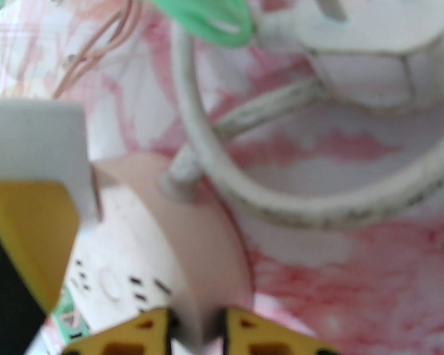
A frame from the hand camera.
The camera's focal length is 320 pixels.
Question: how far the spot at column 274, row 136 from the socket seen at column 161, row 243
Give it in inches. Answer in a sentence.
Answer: In the real scene, the spot at column 274, row 136 and the socket seen at column 161, row 243 are separated by 2 inches, point to point.

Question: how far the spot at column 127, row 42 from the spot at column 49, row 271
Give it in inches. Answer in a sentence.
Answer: In the real scene, the spot at column 127, row 42 and the spot at column 49, row 271 are separated by 4 inches, point to point.

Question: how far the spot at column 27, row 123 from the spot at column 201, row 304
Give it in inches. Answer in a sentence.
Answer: In the real scene, the spot at column 27, row 123 and the spot at column 201, row 304 are separated by 3 inches, point to point.

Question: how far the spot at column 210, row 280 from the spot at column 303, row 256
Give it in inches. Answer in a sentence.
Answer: In the real scene, the spot at column 210, row 280 and the spot at column 303, row 256 are separated by 1 inch, point to point.

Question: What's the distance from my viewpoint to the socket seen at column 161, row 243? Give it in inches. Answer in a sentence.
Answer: Relative to the camera, the socket seen at column 161, row 243 sits at a depth of 3 inches.

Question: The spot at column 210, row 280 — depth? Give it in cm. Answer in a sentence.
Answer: In this image, the depth of the spot at column 210, row 280 is roughly 9 centimetres.

